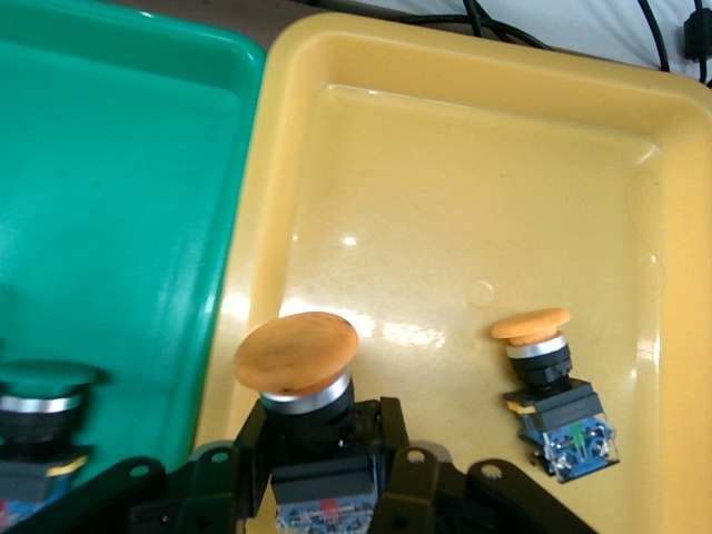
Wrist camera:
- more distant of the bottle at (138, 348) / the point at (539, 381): can't see any bottle
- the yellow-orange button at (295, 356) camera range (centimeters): 13.0
